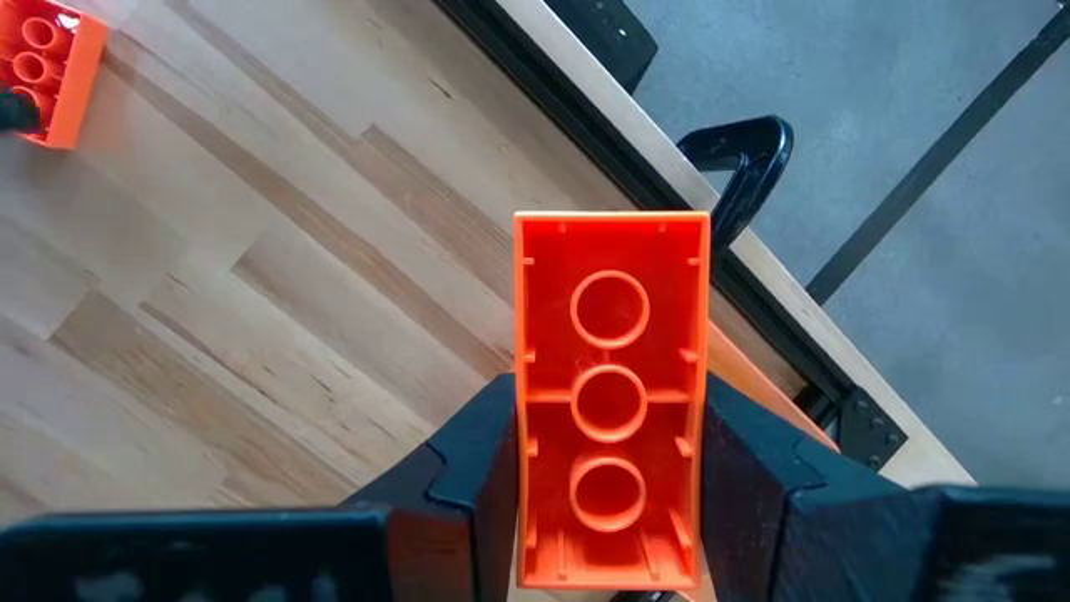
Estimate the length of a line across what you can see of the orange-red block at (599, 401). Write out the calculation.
True size: about 3.0 cm
Edge pixels: (517, 401), (703, 401)
Size in the image = 703 - 517 = 186 px
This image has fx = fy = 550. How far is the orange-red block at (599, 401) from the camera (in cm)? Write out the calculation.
Distance = focal length * true size / size in the image = 550 * 3.0 / 186 = 8.9 cm
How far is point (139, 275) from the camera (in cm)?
29.4
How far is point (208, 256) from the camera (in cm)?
29.9
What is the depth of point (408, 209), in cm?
31.5
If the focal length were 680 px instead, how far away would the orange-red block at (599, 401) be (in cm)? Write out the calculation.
Distance = focal length * true size / size in the image = 680 * 3.0 / 186 = 11.0 cm
